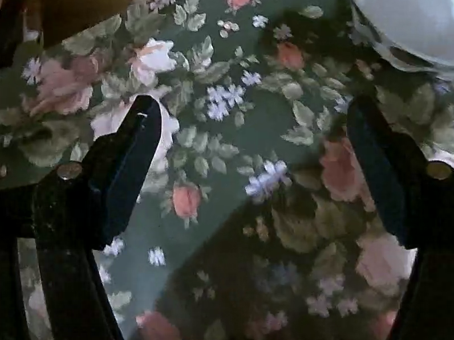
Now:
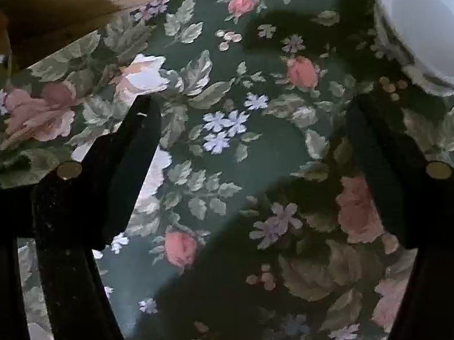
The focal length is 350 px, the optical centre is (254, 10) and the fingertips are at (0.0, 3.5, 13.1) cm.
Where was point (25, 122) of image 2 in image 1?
[54, 90]
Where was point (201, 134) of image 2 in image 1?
[204, 104]
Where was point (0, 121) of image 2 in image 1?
[34, 88]
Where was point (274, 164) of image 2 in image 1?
[267, 129]
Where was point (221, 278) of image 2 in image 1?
[221, 230]
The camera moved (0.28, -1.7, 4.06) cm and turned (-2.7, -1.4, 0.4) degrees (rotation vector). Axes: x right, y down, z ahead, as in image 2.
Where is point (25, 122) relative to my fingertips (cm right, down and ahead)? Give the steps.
Match in image 1: (54, 90)
Lens distortion: too large to triangulate
Depth by eye ≈ 14.6 cm
Right of the camera ≈ -11.8 cm
Down from the camera ≈ 5.8 cm
From the fingertips = (right, down, depth) - fingertips = (-11.8, 5.8, 14.6) - (0.0, 3.5, 13.1) = (-11.8, 2.3, 1.5) cm
Between the fingers? no
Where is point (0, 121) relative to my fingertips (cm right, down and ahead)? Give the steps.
Match in image 1: (34, 88)
Lens distortion: too large to triangulate
Depth by eye ≈ 13.3 cm
Right of the camera ≈ -12.5 cm
Down from the camera ≈ 5.5 cm
From the fingertips = (right, down, depth) - fingertips = (-12.5, 5.5, 13.3) - (0.0, 3.5, 13.1) = (-12.5, 2.0, 0.2) cm
Between the fingers? no
